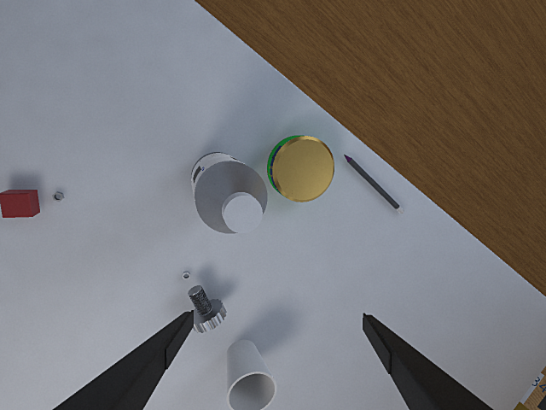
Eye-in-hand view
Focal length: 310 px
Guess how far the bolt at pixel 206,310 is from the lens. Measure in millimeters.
407 mm
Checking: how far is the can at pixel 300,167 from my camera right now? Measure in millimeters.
394 mm
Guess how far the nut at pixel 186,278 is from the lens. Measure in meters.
0.420 m
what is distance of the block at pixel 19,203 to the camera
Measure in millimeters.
330 mm
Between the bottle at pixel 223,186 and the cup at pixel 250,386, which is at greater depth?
the cup
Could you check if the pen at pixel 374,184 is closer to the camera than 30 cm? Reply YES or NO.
NO
